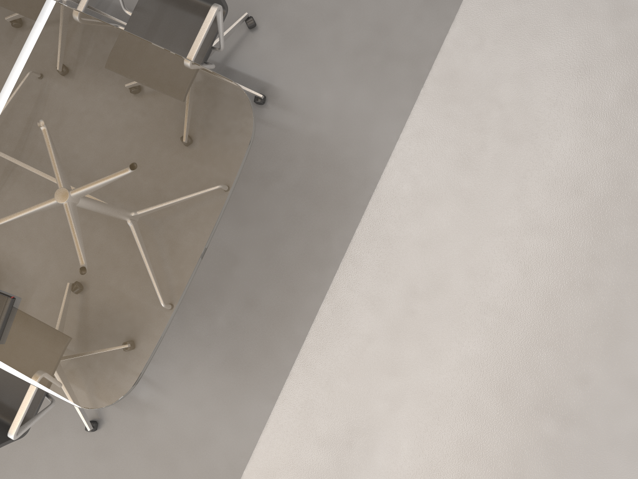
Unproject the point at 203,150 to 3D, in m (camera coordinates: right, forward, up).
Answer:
(-0.43, 2.03, 0.33)

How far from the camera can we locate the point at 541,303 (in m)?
2.48

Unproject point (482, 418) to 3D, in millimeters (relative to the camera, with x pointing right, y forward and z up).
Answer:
(731, 2468, -797)

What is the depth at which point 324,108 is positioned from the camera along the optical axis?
8.96 ft

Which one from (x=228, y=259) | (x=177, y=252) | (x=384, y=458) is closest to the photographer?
(x=177, y=252)

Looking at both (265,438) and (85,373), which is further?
(265,438)

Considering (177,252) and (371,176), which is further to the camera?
(371,176)

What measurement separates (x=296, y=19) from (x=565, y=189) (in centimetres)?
155

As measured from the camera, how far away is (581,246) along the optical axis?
8.15ft

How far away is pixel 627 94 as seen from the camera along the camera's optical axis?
2.53 metres

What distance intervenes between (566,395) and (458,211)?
3.08ft

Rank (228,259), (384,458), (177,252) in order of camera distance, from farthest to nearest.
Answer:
(228,259), (384,458), (177,252)

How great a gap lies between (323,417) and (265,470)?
0.37 metres

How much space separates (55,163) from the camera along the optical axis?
6.94ft

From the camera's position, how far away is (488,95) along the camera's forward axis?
2.62 meters

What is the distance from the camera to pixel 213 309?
270 cm

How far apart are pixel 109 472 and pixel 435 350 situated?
5.52ft

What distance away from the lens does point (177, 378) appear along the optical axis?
269cm

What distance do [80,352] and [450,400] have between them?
1572mm

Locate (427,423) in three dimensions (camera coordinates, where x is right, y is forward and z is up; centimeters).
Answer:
(49, 250, -83)

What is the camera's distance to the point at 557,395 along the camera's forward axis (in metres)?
2.43

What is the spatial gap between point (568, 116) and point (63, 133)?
2.19m
